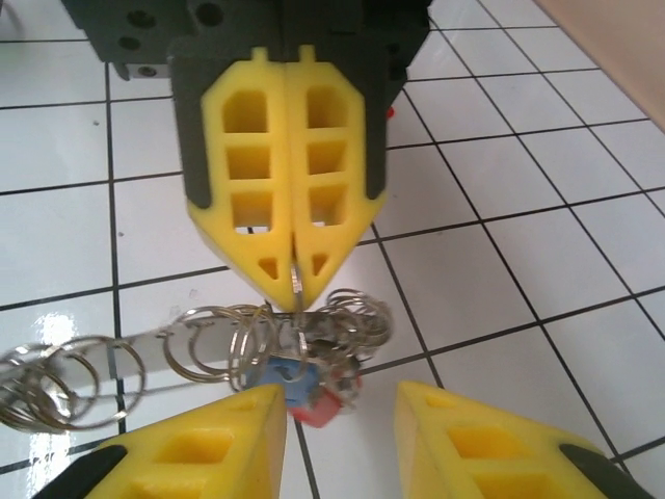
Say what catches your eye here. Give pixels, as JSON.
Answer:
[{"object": "keys", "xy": [321, 408]}, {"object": "keyring", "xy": [223, 339]}]

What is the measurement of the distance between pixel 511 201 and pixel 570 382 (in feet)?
0.56

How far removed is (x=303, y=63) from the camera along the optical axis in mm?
98

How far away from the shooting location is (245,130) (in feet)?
0.35

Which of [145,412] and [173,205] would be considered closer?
[145,412]

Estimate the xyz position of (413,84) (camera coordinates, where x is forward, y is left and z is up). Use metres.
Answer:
(0.463, -0.091, 0.191)

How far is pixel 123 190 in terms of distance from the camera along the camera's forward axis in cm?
32.8

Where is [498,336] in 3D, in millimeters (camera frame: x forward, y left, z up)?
(308, -125, -62)

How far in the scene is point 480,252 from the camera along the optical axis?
1.142 feet

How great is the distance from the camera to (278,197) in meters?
0.10

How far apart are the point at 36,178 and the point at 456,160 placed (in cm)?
36.8

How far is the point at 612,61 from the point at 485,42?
0.18m

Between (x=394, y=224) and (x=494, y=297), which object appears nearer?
(x=494, y=297)

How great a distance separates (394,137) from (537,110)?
19.3 centimetres

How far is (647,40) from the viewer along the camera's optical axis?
51.9 cm

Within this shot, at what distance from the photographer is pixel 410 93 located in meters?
0.45

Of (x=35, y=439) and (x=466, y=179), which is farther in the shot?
(x=466, y=179)

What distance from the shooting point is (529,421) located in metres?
0.07
